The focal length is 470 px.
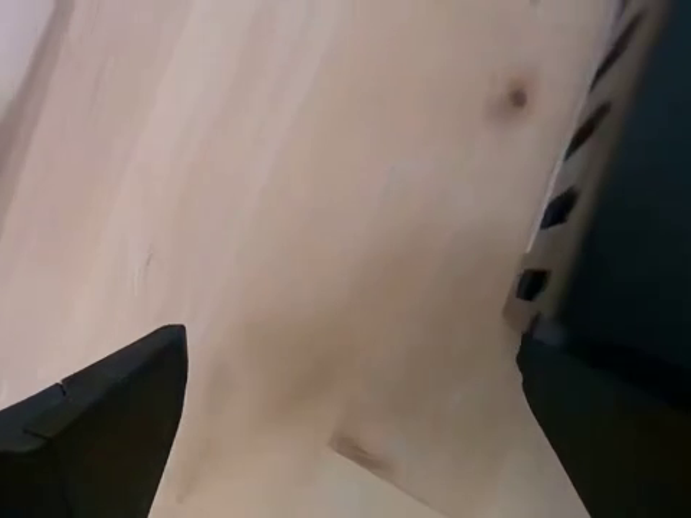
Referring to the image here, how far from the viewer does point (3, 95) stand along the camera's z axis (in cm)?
12.6

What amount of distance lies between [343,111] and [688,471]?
3.44 inches

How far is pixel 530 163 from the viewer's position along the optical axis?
9.7 centimetres

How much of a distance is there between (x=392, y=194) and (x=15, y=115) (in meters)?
0.109

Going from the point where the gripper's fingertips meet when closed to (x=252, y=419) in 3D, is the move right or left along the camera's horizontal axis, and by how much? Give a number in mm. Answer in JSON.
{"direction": "left", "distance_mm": 26}

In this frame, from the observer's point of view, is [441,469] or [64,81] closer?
[441,469]

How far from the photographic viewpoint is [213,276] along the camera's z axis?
112 millimetres

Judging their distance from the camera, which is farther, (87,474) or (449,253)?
(449,253)

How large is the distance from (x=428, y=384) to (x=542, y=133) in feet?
0.187

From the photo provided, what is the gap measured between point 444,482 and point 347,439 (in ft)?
0.074

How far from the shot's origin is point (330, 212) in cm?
10.6

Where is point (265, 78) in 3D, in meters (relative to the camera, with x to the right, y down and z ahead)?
(-0.019, -0.042, 0.109)

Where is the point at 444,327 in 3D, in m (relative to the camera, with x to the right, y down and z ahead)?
(0.021, 0.015, 0.101)

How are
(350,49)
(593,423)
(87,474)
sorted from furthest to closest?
(350,49) > (593,423) > (87,474)

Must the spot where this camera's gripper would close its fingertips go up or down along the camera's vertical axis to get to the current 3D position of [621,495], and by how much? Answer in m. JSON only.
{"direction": "down", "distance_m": 0.018}

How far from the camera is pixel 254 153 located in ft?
0.360

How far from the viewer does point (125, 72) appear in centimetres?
11.7

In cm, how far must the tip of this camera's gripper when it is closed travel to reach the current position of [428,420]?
2.2

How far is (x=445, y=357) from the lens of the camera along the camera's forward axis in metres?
0.101

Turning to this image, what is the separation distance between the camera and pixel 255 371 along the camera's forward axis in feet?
0.362

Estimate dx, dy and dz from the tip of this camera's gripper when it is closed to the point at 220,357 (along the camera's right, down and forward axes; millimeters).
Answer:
(-34, 4, 2)

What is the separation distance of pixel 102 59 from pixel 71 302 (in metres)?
0.065

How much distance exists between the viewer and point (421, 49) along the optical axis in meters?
0.101

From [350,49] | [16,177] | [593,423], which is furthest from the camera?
[16,177]

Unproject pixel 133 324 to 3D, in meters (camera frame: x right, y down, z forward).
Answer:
(-0.055, 0.017, 0.117)
